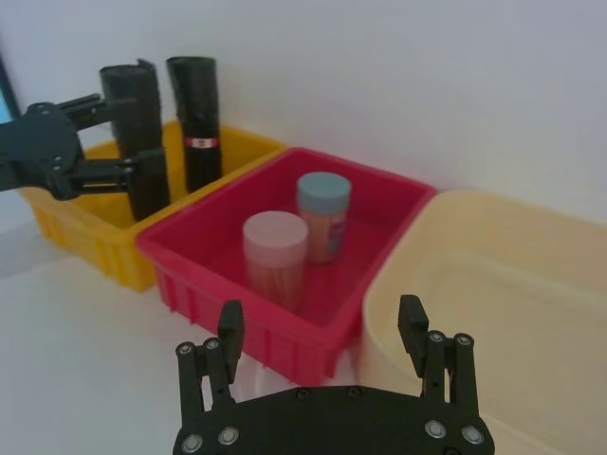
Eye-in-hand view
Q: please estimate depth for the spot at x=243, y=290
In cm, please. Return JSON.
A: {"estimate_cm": 24.9}
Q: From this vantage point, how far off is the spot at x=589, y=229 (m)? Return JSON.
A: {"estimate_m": 0.322}
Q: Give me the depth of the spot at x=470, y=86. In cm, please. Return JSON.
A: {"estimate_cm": 33.0}
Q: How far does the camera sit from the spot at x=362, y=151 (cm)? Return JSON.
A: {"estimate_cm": 42.4}
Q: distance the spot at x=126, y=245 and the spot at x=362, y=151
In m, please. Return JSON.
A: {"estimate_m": 0.265}
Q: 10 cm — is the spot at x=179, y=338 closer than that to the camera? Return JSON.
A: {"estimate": false}
